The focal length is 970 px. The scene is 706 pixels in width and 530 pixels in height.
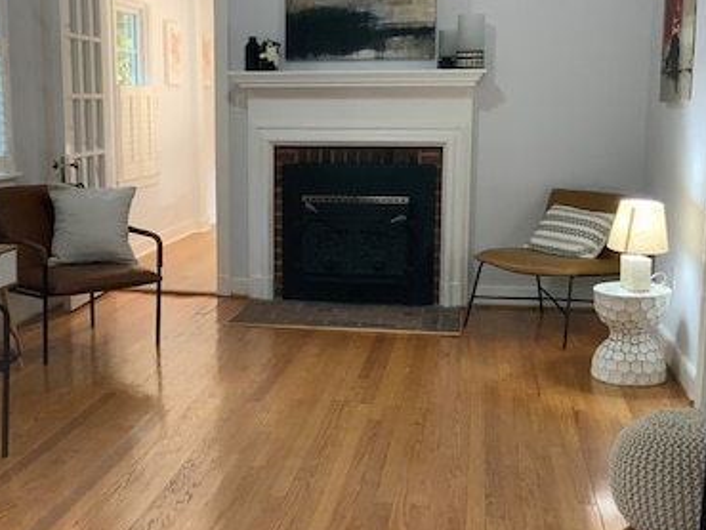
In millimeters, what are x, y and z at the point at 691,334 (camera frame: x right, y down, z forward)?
(1453, 301, 4306)

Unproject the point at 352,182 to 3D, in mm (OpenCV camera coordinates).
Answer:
(-9, -498, 5871)

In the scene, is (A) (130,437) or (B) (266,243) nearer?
(A) (130,437)

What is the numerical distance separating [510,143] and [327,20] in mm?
1320

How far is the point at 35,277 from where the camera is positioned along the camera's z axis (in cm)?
453

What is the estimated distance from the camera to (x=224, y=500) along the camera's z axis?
304cm

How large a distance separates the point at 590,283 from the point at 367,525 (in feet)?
11.1

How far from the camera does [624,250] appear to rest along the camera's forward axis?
457cm

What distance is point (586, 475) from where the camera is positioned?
334 centimetres

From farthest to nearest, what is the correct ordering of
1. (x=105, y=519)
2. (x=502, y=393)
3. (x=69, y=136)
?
(x=69, y=136) → (x=502, y=393) → (x=105, y=519)

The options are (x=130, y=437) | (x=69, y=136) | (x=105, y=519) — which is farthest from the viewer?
(x=69, y=136)

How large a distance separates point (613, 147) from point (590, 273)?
1060 mm

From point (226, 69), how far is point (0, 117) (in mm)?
1499

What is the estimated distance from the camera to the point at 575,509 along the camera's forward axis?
3061 mm

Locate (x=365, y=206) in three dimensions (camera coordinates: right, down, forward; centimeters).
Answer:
(7, -35, 584)

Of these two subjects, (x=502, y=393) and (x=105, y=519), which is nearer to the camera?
(x=105, y=519)

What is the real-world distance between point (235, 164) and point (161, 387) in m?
2.19

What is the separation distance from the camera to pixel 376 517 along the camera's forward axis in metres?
2.95

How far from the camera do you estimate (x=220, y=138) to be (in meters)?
5.99

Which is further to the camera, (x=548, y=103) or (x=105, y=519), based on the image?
(x=548, y=103)

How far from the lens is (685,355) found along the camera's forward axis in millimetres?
4384

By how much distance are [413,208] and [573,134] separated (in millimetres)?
1030

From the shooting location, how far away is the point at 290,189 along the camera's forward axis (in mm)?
5934
